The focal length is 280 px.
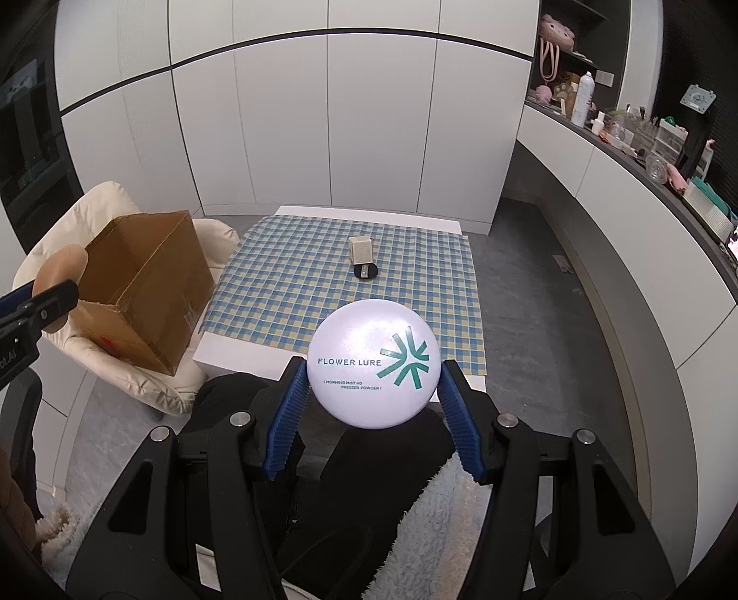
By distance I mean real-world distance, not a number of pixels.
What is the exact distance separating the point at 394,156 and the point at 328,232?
0.789 metres

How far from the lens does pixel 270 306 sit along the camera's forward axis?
0.565 meters

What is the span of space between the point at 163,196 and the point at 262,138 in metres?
0.645

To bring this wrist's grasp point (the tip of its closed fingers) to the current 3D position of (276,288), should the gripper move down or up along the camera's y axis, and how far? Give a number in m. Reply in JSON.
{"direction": "up", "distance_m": 0.045}

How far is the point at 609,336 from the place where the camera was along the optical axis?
103.9 centimetres

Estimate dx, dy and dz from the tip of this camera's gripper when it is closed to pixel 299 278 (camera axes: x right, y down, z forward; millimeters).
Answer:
(-160, -68, 494)

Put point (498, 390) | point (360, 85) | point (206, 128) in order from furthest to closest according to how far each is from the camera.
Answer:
point (206, 128)
point (360, 85)
point (498, 390)

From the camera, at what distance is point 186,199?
141.8 centimetres

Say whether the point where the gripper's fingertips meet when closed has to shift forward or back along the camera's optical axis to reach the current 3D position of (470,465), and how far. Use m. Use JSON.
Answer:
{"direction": "back", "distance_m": 0.060}

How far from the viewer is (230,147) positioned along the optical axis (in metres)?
1.292

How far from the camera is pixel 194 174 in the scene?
4.651ft

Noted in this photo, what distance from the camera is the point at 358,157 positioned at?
1.315 meters

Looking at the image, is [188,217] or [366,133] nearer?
[188,217]

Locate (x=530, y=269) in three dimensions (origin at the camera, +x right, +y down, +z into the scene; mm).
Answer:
(872, -122, 1378)

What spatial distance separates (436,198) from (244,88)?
3.853 ft

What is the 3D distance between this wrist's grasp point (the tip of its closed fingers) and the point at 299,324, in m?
0.433

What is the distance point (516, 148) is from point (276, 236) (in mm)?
1812

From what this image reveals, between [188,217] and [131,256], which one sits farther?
[131,256]

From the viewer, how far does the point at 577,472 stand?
4.7 cm

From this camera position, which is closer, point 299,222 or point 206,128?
point 299,222

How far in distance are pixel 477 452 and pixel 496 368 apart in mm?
1055

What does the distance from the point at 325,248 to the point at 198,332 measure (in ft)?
1.222

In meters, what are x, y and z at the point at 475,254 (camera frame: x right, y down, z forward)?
(0.555, -0.199, 1.436)

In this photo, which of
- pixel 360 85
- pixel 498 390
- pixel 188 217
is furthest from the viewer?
pixel 360 85

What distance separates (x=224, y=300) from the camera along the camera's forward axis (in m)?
0.569

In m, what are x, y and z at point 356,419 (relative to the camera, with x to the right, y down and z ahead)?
(-0.006, 0.051, 0.105)

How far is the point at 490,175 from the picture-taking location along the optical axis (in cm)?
129.0
